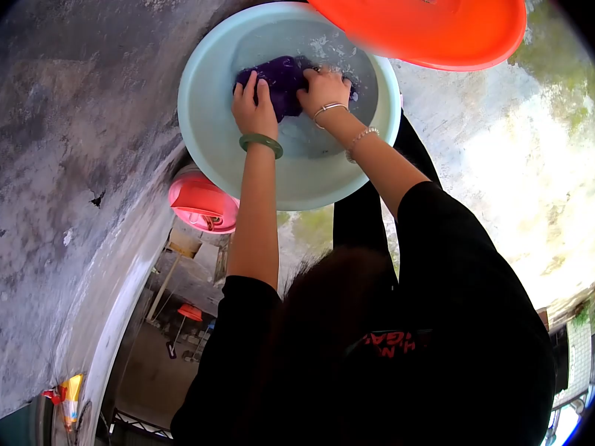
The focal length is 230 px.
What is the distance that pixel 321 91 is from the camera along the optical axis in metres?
0.319

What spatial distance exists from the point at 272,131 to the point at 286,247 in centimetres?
131.9

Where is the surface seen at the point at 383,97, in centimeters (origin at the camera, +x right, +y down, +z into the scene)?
(15.1, -21.8, 33.4)

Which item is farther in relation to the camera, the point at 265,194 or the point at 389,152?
the point at 265,194

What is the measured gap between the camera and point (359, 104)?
1.228ft

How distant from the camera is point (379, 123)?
368mm

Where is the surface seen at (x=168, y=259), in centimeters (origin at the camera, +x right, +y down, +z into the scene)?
(-132.6, 37.1, 209.1)

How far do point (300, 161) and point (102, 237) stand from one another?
46.6 cm

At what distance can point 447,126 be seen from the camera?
0.749 meters

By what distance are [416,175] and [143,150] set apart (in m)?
0.488

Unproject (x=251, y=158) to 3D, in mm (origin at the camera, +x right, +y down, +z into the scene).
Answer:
(-67, -96, 323)

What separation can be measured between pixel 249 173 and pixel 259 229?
0.268 feet

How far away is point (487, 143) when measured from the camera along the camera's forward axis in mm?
724

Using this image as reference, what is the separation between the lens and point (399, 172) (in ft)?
0.874

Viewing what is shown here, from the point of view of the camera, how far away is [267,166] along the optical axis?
325 mm

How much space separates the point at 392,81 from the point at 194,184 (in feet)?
1.903

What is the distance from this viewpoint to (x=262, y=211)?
32.1 centimetres

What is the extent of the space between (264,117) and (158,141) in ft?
0.972

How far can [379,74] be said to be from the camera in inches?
12.11
